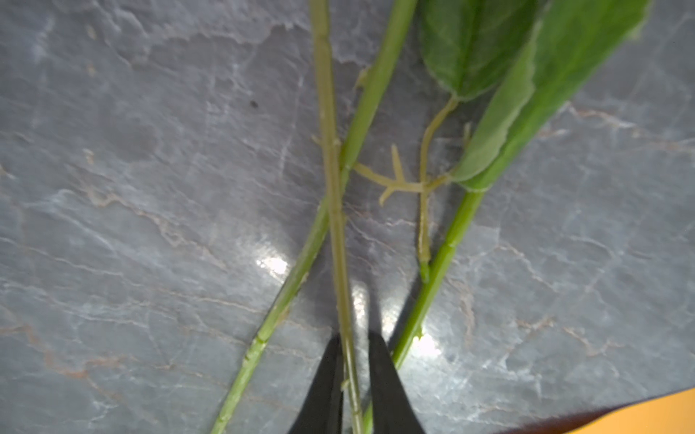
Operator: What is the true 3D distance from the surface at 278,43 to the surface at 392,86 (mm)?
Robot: 30 millimetres
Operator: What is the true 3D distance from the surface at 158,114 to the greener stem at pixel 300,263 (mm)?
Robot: 57 millimetres
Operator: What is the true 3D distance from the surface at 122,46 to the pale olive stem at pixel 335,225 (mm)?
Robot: 69 millimetres
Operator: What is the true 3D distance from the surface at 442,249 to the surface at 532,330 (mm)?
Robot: 53 millimetres
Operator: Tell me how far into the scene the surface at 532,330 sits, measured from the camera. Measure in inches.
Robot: 3.7 inches
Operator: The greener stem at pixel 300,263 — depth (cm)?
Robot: 8.3 centimetres
